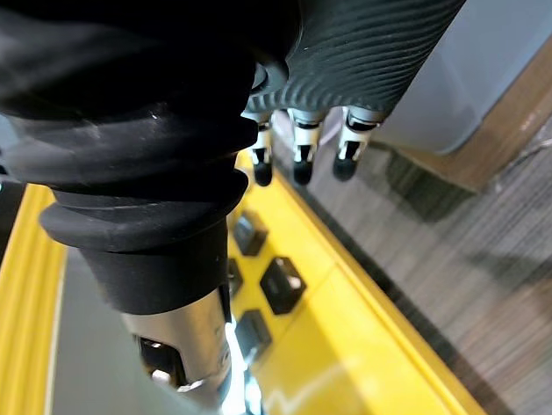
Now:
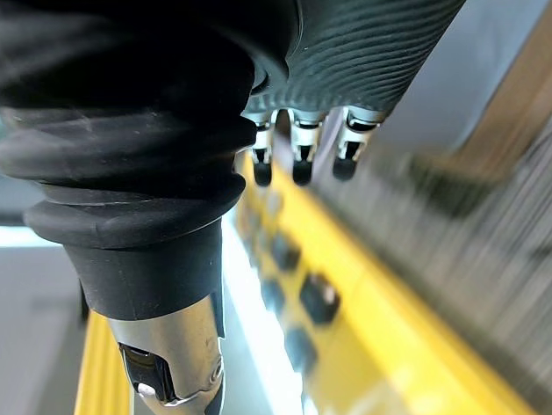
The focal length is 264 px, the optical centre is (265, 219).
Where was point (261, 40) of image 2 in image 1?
on the gripper
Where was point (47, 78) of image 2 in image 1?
on the gripper
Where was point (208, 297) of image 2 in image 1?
on the gripper
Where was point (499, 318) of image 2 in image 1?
[454, 319]
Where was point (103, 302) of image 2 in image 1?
on the gripper
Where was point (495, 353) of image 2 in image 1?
[446, 351]
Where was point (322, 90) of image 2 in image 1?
on the gripper
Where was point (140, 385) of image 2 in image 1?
on the gripper
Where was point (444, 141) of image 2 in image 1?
[435, 144]
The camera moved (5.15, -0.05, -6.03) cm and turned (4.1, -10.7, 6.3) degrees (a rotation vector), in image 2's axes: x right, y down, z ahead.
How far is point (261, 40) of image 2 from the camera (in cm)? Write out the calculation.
Match in image 1: it moves with the camera, so can't triangulate
Estimated depth ≈ 5.4 cm
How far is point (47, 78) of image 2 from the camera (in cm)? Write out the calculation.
Match in image 1: it moves with the camera, so can't triangulate
Estimated depth ≈ 4.2 cm
